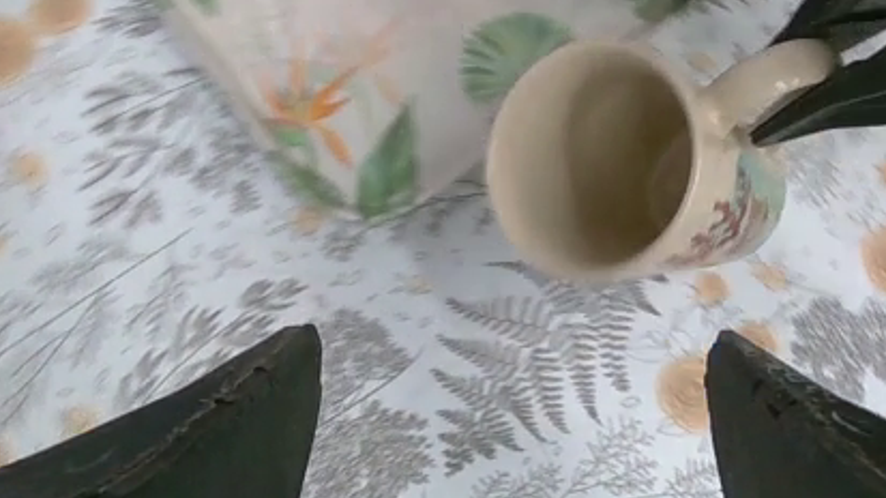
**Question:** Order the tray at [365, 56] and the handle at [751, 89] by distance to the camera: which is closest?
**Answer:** the handle

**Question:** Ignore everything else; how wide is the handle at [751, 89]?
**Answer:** roughly 1.8 centimeters

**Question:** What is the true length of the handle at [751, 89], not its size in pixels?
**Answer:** roughly 4.5 centimeters

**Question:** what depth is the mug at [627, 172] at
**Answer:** roughly 37.6 centimeters

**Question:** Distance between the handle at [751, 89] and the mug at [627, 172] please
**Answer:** roughly 8.8 centimeters

